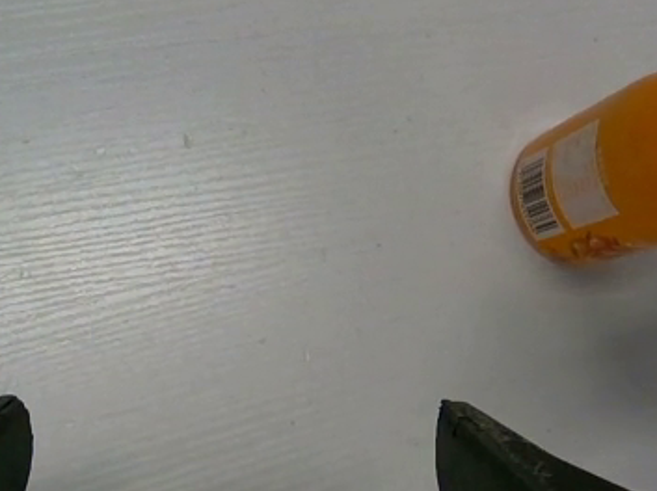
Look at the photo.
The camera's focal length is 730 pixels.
[request] Which horizontal side of the small orange plastic bottle does the robot's hand occupy in the photo?
A: right
B: left
[reply] B
[request] After the gripper moves 3.4 inches in its pointing direction, are the fingertips short of the point level with the small orange plastic bottle?
A: Yes
B: No
[reply] A
